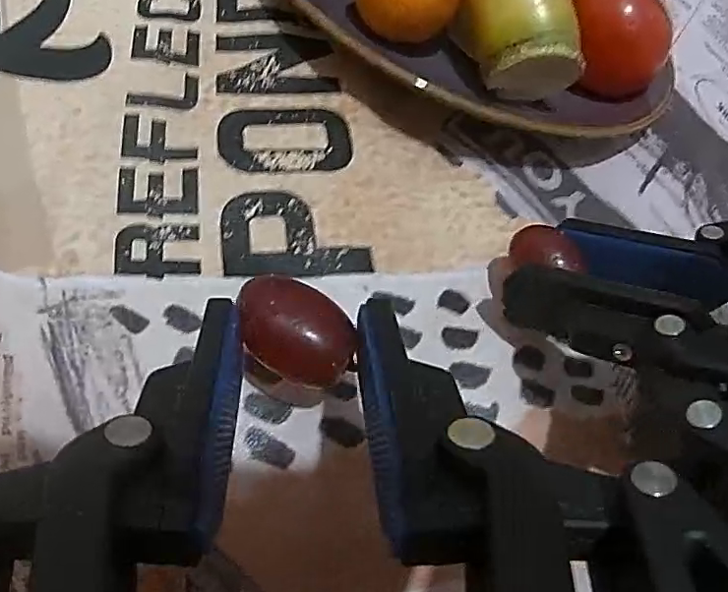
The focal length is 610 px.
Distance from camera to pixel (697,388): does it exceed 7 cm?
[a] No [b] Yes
[b]
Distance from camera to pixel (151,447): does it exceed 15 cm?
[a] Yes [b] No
[b]
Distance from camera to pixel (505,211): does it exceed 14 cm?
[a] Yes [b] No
[a]
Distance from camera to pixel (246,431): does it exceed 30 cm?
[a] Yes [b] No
[b]
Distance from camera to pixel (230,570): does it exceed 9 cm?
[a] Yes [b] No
[a]
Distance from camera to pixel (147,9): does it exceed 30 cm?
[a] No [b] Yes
[a]
